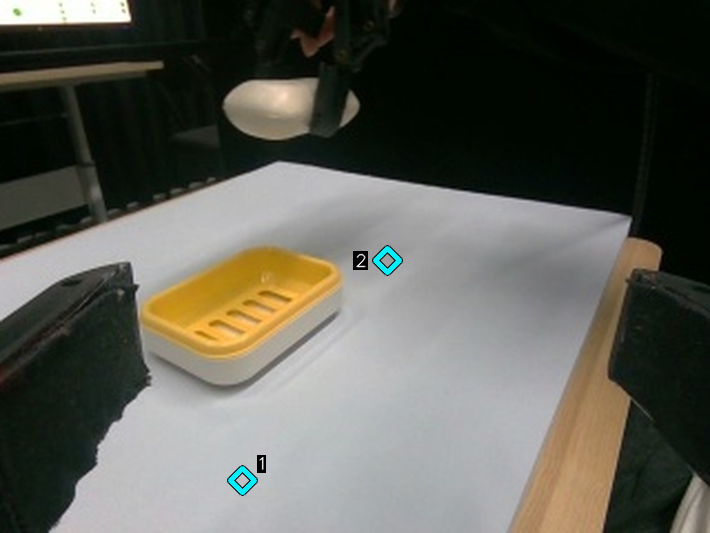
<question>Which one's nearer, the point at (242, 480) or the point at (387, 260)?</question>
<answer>the point at (242, 480)</answer>
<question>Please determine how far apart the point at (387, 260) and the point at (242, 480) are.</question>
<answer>about 10.3 inches</answer>
